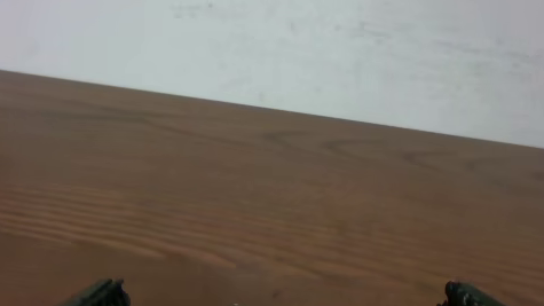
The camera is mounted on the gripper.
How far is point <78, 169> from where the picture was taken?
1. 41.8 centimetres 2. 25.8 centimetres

1

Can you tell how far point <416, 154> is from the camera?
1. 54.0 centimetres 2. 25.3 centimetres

1

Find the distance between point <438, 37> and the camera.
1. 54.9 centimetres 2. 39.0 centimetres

1

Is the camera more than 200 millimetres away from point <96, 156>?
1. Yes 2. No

1

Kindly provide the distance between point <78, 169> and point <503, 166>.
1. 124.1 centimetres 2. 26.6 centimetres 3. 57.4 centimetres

3

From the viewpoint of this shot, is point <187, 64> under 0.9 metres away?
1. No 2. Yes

2

